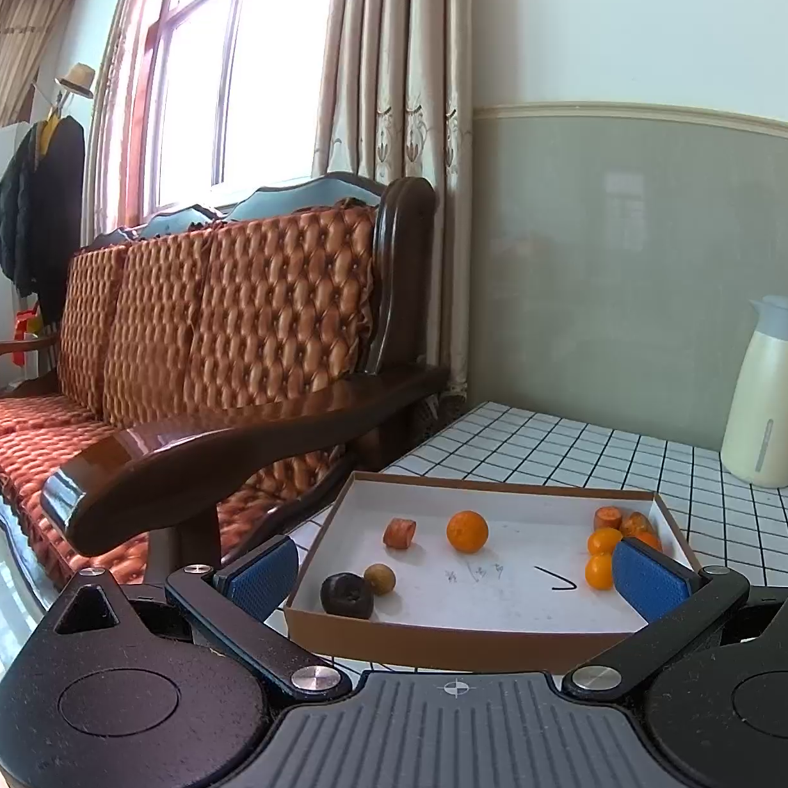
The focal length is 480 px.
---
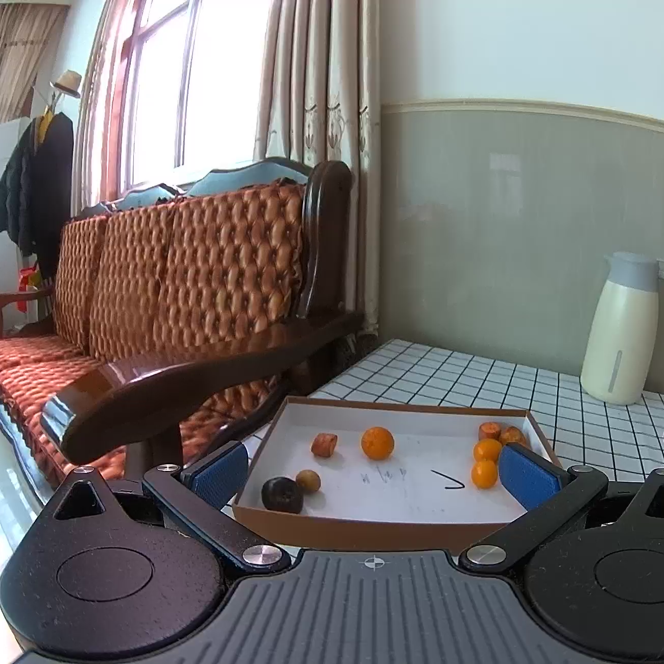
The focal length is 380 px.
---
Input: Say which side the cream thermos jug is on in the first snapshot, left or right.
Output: Right
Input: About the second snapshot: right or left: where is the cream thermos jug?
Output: Right
